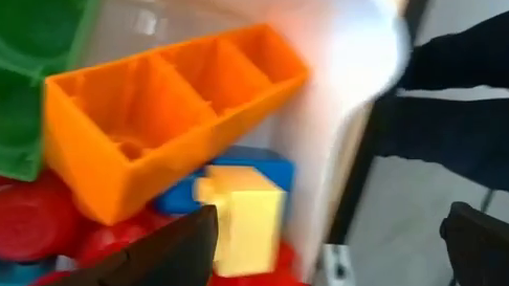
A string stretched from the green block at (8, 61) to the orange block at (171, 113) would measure 5 centimetres.
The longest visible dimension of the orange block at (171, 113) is 9 centimetres.
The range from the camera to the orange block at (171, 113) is 10 centimetres.
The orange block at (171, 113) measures 4 centimetres across.
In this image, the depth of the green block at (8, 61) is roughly 10 centimetres.
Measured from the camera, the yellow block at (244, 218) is 12 centimetres away.
